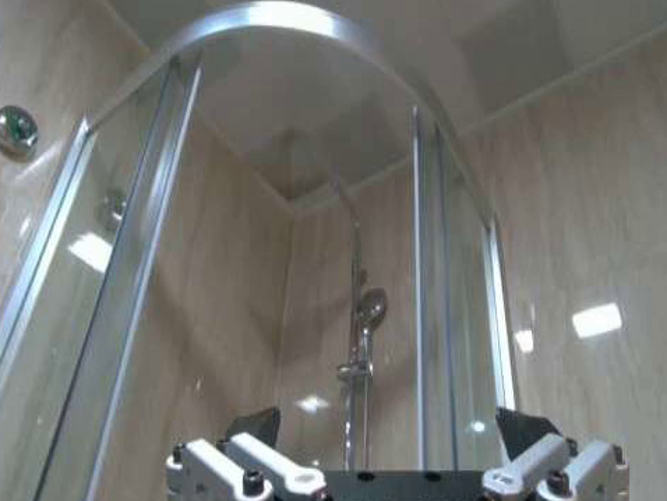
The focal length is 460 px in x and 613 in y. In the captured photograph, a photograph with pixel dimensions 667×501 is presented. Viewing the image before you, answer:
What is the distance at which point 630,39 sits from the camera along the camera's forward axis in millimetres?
1288

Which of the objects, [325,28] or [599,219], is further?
[599,219]

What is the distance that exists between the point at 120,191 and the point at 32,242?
0.208 meters

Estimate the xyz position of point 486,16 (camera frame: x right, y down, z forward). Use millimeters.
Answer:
(442, -506, 1293)

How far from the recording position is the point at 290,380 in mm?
1601

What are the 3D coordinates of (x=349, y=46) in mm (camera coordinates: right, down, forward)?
(36, -325, 977)

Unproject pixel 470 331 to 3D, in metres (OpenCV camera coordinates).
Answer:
(0.338, 0.149, 1.086)

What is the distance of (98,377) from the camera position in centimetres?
71.4

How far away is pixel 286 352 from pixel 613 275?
1.073m

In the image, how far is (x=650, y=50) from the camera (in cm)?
126.1

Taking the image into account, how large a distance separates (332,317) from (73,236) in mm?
803

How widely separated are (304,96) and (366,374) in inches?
28.19

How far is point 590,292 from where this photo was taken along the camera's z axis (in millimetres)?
1107

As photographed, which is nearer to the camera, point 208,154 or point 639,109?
point 639,109

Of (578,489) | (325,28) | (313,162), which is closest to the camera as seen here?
(578,489)

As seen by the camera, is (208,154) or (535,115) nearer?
(535,115)

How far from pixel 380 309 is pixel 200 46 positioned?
0.791m

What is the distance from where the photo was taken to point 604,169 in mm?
1210

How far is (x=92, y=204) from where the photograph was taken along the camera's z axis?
1196 mm

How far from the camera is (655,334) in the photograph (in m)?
0.982

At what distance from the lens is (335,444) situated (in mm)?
1358

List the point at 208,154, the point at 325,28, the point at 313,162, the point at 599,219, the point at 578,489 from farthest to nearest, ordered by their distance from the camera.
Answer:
the point at 208,154, the point at 313,162, the point at 599,219, the point at 325,28, the point at 578,489

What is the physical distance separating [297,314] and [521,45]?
1021 millimetres
